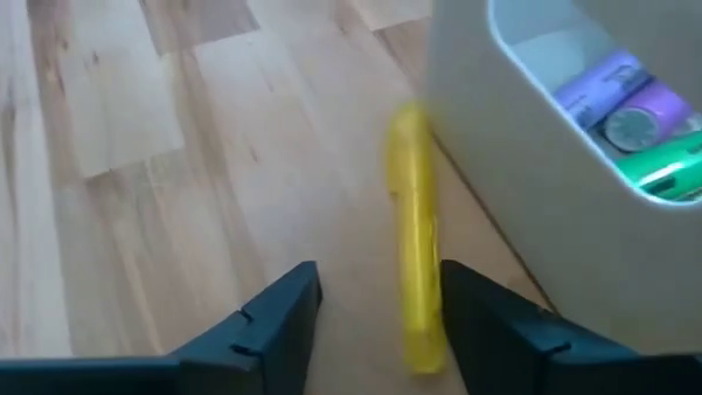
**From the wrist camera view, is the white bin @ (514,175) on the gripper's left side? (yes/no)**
no

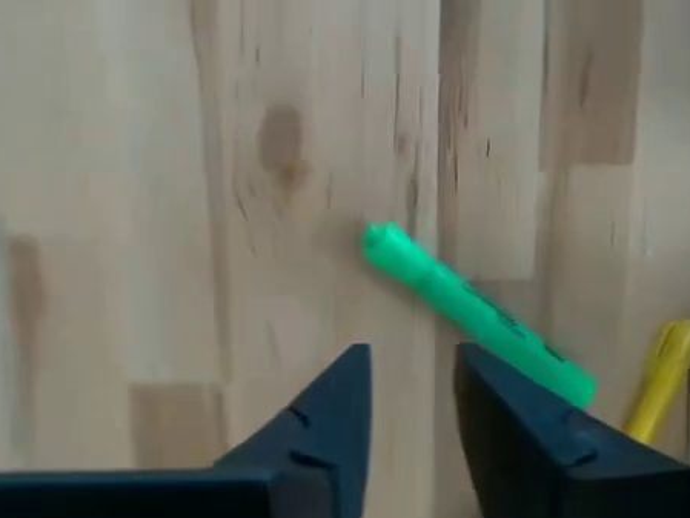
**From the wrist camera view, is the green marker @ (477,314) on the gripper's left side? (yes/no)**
no

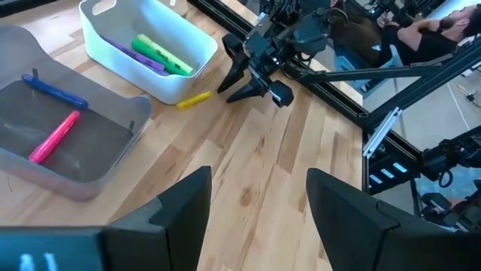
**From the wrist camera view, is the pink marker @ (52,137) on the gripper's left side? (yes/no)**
yes

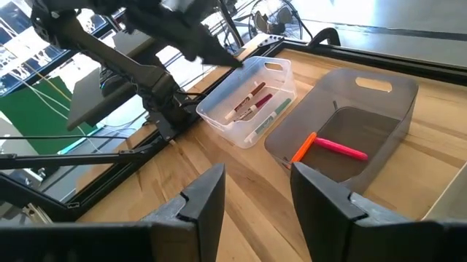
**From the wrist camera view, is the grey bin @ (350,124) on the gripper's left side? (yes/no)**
no

